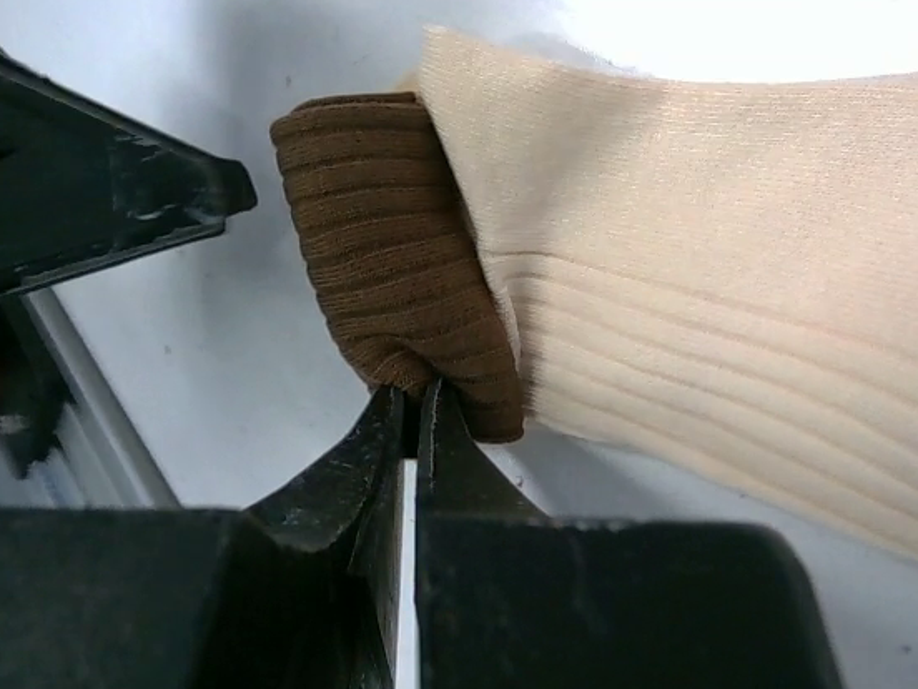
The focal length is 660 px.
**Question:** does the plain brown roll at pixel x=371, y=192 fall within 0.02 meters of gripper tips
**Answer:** no

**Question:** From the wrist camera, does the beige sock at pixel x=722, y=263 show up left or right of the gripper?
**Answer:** right

